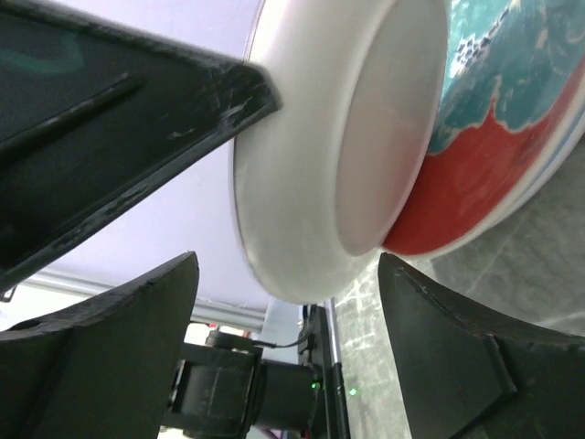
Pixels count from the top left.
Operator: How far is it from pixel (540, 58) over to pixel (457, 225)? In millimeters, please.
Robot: Roughly 95 millimeters.
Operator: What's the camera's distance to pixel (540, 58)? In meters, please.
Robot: Looks like 0.181 meters.
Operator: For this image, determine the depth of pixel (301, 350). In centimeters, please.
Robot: I'd say 41.5 centimeters.
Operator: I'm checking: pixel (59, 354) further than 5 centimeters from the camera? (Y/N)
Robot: Y.
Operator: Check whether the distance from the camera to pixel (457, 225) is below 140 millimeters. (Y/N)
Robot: N.
